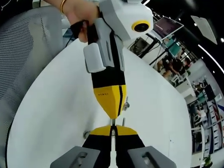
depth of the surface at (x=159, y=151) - 0.238 m
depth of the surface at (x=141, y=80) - 0.409 m
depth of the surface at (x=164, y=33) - 0.491 m
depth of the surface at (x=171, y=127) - 0.353 m
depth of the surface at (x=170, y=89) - 0.594 m
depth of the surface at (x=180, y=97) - 0.680 m
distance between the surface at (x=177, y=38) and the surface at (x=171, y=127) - 1.765 m
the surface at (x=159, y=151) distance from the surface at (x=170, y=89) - 0.505 m
